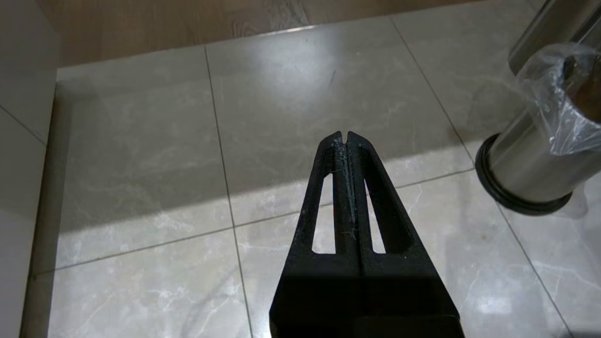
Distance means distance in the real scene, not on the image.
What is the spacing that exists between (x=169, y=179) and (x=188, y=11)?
650mm

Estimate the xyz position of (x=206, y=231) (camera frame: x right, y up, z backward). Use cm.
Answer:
(-20.7, -13.8, -79.9)

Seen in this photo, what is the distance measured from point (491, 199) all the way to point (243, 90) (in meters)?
0.704

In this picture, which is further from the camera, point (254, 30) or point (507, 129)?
point (254, 30)

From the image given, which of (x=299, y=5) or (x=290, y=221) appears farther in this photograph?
(x=299, y=5)

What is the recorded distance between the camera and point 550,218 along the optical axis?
80.6cm

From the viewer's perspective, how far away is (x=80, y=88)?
39.87 inches

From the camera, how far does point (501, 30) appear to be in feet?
3.772

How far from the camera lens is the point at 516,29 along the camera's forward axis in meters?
1.154

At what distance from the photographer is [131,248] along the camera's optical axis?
78.0 centimetres

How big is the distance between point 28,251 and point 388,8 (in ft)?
3.909

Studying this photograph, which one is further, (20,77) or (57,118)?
(57,118)

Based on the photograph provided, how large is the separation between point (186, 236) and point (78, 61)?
0.683 meters

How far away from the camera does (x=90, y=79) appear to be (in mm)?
1033

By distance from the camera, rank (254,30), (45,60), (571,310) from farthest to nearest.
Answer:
(254,30)
(45,60)
(571,310)

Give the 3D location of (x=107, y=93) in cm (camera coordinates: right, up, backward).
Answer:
(-53.4, 21.0, -100.6)

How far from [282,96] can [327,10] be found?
0.423 meters

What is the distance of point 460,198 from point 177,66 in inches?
33.71

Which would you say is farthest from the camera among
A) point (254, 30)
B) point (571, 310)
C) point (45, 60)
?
point (254, 30)

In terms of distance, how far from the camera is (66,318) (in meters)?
0.713

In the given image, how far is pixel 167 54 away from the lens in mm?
1085

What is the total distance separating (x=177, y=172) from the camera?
87.4 centimetres

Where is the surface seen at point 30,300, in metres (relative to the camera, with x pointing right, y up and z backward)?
(-0.536, -0.261, -0.732)
